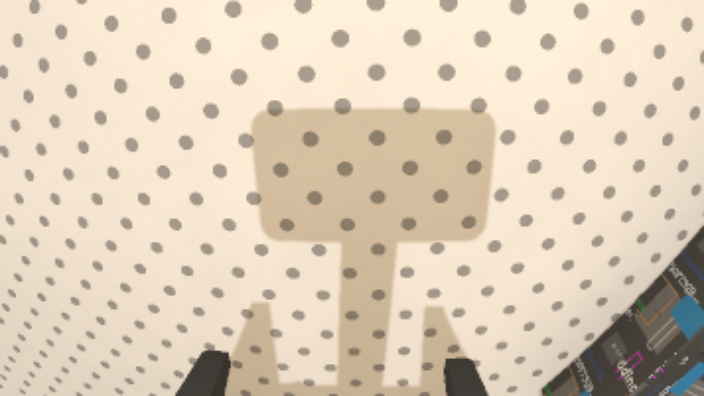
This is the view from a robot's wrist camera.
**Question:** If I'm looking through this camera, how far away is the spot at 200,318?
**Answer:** 155 millimetres.

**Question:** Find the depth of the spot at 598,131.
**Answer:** 118 millimetres.

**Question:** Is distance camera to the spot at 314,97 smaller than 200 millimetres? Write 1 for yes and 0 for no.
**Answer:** 1

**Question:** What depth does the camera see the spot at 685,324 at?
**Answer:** 122 millimetres.

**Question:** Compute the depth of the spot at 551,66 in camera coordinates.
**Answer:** 111 millimetres.

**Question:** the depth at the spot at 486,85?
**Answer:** 114 millimetres.

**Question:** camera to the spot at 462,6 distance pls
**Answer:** 105 millimetres.

